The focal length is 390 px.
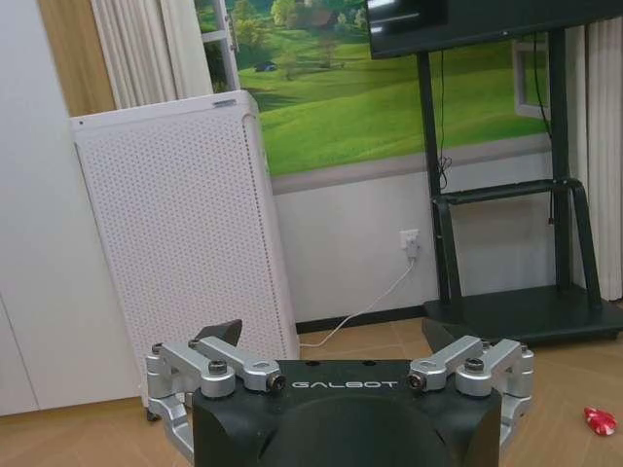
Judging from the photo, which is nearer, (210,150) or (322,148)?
(210,150)

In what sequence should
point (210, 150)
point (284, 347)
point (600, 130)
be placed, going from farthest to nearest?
1. point (600, 130)
2. point (284, 347)
3. point (210, 150)

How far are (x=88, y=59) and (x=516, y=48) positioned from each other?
170.8cm

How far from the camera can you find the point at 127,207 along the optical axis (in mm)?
1234

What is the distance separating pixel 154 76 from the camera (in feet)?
4.94

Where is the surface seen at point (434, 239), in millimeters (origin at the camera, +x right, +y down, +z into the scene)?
(546, 5, 1710)

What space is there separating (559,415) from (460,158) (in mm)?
1074

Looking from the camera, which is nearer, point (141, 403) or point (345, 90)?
point (141, 403)

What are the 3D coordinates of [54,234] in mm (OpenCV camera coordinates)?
(-875, -13, 1302)

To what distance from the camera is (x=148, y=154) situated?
119.8 centimetres

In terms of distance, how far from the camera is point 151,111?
3.829 feet

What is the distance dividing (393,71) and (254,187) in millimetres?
881

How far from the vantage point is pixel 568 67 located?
158.3 cm

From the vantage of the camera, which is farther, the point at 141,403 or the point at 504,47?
the point at 504,47

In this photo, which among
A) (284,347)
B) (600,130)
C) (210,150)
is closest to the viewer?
(210,150)

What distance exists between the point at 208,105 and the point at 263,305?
0.66 meters

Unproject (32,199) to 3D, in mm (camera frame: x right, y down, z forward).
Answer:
(-933, -130, 1277)

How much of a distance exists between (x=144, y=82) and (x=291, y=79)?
597 mm

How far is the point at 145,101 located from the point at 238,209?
0.67 metres

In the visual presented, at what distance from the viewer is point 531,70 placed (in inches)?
64.60

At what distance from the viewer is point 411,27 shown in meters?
1.39

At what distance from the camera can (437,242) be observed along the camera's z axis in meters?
1.67

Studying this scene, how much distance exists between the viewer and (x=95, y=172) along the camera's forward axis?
121.3cm
